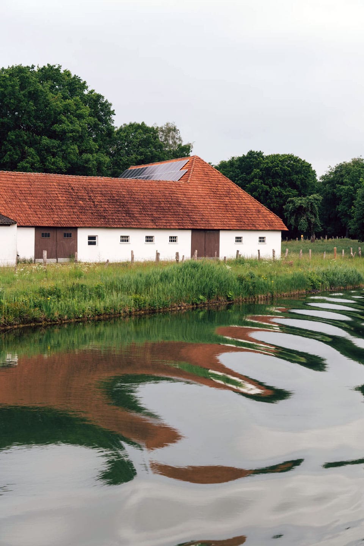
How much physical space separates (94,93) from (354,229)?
25.6 metres

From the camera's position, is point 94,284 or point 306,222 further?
point 306,222

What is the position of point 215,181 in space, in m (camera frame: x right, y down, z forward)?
(2.31, -6.28, 41.22)

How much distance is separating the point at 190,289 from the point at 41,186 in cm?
1543

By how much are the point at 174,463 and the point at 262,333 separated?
987 cm

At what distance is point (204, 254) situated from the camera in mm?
37125

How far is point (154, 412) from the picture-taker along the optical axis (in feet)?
32.1

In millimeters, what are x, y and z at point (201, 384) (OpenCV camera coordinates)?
(385, 2162, 11594)

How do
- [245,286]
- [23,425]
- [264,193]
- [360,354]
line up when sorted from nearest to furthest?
[23,425], [360,354], [245,286], [264,193]

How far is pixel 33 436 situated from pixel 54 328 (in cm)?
900

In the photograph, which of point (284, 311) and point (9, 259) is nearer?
point (284, 311)

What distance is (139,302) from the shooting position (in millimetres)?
20641

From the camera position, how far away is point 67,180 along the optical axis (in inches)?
1409

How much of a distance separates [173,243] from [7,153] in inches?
643

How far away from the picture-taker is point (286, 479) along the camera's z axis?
7207 mm

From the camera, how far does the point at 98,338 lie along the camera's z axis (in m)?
16.4

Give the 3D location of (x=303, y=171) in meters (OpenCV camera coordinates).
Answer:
(14.58, -12.21, 72.06)

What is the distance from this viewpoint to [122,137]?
56562 millimetres

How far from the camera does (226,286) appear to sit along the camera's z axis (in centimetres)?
2434

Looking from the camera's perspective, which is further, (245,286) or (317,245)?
(317,245)

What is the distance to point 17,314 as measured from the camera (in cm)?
1734

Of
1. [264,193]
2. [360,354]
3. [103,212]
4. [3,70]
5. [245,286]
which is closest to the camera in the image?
[360,354]

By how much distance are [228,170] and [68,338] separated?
64838mm
